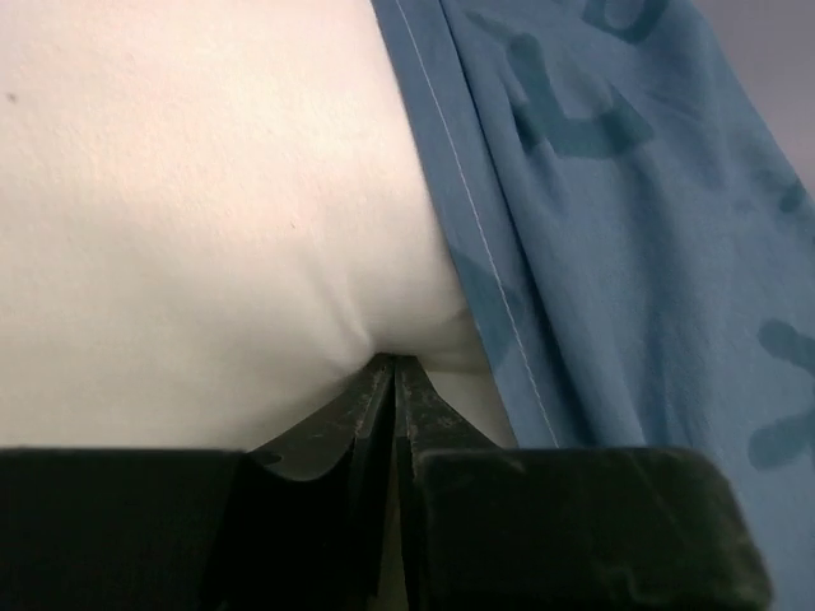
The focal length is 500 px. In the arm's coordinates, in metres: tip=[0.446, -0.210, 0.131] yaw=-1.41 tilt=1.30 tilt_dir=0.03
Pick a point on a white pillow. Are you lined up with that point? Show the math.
White pillow: pixel (222, 236)
Where the gripper would land if lowered vertically: (391, 366)
Error right in the image ~ -0.053 m
Error up in the image ~ 0.017 m
Image right, in the arm's axes = (cos(yaw), sin(yaw)) = (cos(-1.41), sin(-1.41)) = (0.160, -0.987)
Image up, in the arm's axes = (-sin(yaw), cos(yaw)) = (0.987, 0.160)
Move = error right * image right + error up * image up = -0.053 * (0.160, -0.987) + 0.017 * (0.987, 0.160) = (0.008, 0.055) m
New position = tip + move = (0.446, -0.210) + (0.008, 0.055) = (0.454, -0.155) m
Distance to move = sqrt(0.008**2 + 0.055**2) = 0.056 m
Lined up (within 0.02 m)? 0.056 >= 0.02, so no
